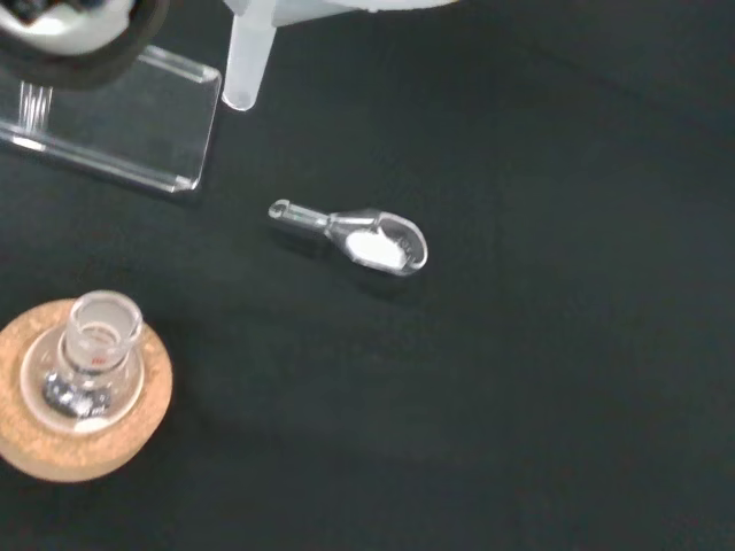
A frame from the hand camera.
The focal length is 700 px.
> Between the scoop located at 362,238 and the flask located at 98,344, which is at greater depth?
scoop
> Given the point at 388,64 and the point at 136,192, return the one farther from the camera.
point at 388,64
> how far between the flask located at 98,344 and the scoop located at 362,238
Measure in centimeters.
21.1
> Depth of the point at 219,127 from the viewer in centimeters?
44.6
